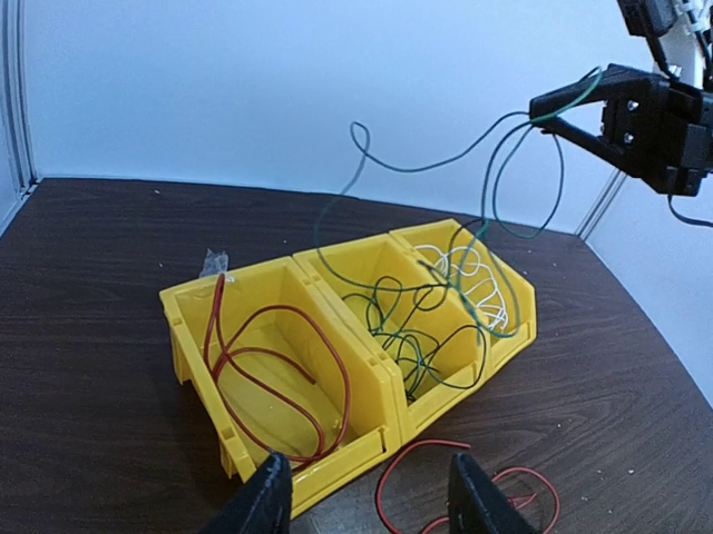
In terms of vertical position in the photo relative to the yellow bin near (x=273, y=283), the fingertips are further down.
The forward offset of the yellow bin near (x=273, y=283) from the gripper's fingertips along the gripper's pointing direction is 219 mm.
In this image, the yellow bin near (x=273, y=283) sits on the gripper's left.
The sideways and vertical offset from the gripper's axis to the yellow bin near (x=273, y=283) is 82 mm left and 46 mm down.
